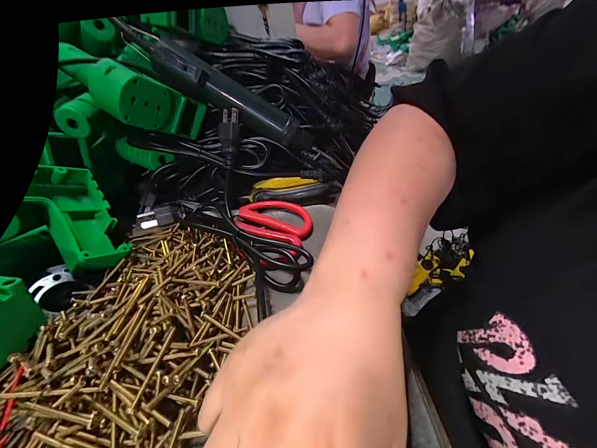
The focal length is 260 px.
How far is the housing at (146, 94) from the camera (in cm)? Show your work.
Opposite edges: (86, 76), (200, 129)
True span: about 14.5 cm
Span in the image = sqrt((200 - 86)^2 + (129 - 76)^2) = 126 px
Depth = focal length * true span / span in the image = 260 * 14.5 / 126 = 29.9 cm
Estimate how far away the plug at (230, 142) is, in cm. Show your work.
Opposite edges: (231, 107), (231, 169)
True span: about 7.2 cm
Span in the image = 169 - 107 = 62 px
Depth = focal length * true span / span in the image = 260 * 7.2 / 62 = 30.2 cm
